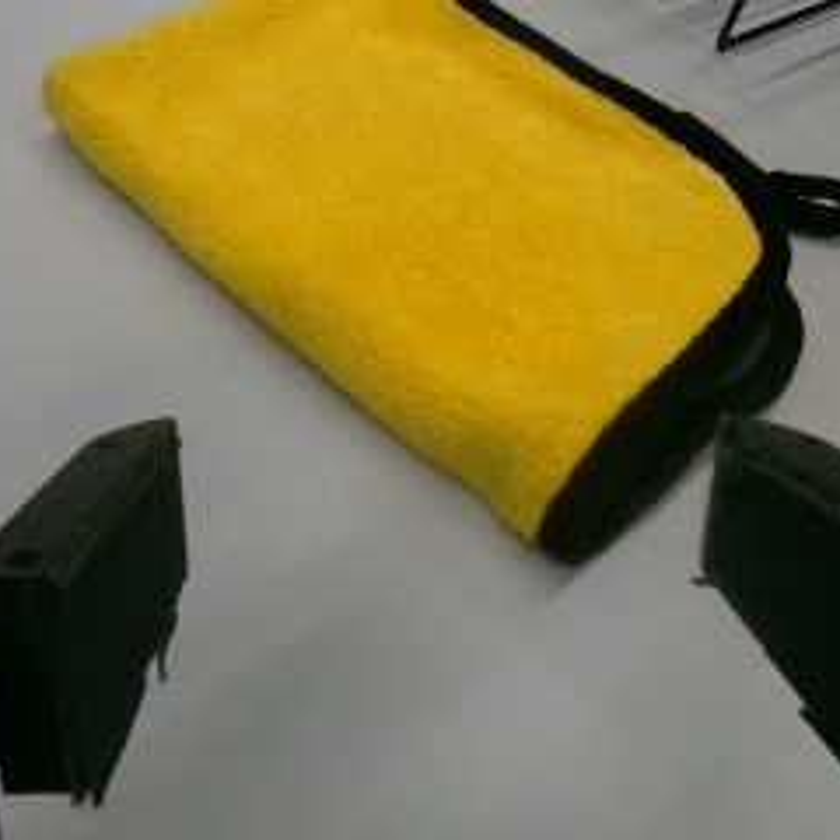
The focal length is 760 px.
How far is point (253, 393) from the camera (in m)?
0.19
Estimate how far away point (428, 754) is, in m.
0.14
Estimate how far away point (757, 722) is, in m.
0.15
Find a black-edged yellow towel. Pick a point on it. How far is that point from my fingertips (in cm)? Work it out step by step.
Where the fingertips would meet: pixel (429, 470), depth ≈ 11.4 cm
Black-edged yellow towel: pixel (491, 229), depth ≈ 21.1 cm
Ahead = object depth - fingertip depth = 21.1 - 11.4 = 9.7 cm
Right of the fingertips ≈ 2.6 cm
Down from the fingertips ≈ -6.1 cm
Total distance = sqrt(ahead^2 + right^2 + down^2) = sqrt(9.7^2 + 2.6^2 + (-6.1)^2) = 11.7 cm
